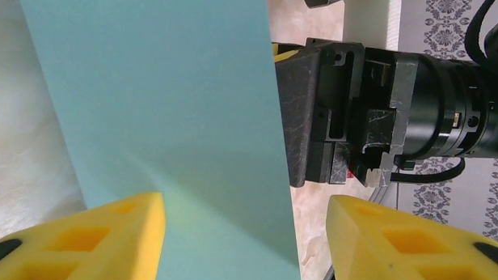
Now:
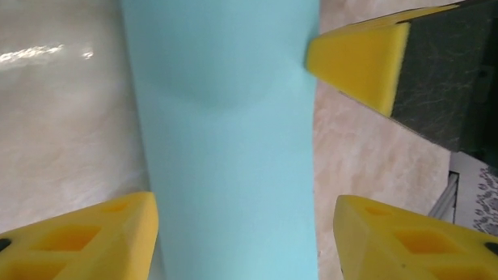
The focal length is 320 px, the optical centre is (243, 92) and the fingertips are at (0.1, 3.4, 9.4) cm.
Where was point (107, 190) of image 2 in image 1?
[45, 209]
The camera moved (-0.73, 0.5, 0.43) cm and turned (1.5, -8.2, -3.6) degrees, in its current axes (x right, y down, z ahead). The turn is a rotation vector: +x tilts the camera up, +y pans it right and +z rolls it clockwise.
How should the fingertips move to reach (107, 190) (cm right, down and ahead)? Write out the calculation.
In image 1: (45, 209)
Lens distortion: small, but the shift is too small to rely on once the turn is undone
Estimated depth ≈ 13.9 cm
Right of the camera = (x - centre x) · depth / focal length = (107 - 243) · 13.9 / 320 = -5.9 cm
Down from the camera = (y - centre y) · depth / focal length = (190 - 92) · 13.9 / 320 = 4.3 cm
Offset = (right, down, depth) - fingertips = (-5.9, 4.3, 13.9) - (0.1, 3.4, 9.4) = (-6.0, 0.9, 4.5) cm
Would the fingertips close on that exact spot? no
